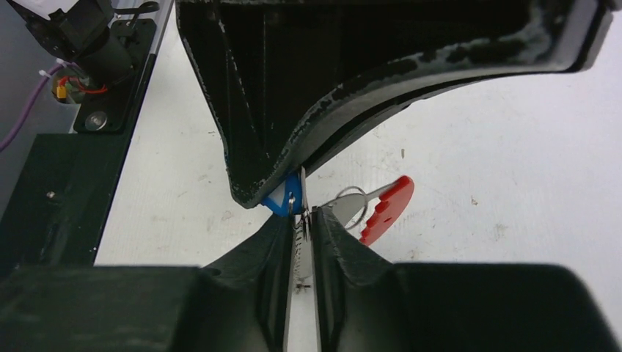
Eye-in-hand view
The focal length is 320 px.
[request] What is the distance between the camera and point <468, 256>?
[reply] The camera is 32.3 centimeters from point <468, 256>.
[request] is point <526, 237> nearer to camera compared to point <390, 23>
[reply] No.
[request] What is the distance between point <390, 23> and point <334, 20>, measured point to point?
[reply] roughly 1.5 centimeters
[request] Please tell me the depth of point <179, 165> as seen from the camera.
[reply] The depth is 39.4 centimeters.
[request] Need the farther of point <163, 145> and point <589, 251> from the camera.
[reply] Point <163, 145> sits farther back.
[request] what's the real distance point <589, 251> to point <163, 145>
[reply] 49.0 centimeters
[request] From this vantage point, how far off is point <334, 20>?
[reply] It's 6.7 centimeters away.
[request] how far apart point <468, 256> and point <179, 165>
[reply] Somewhere around 34.4 centimeters.
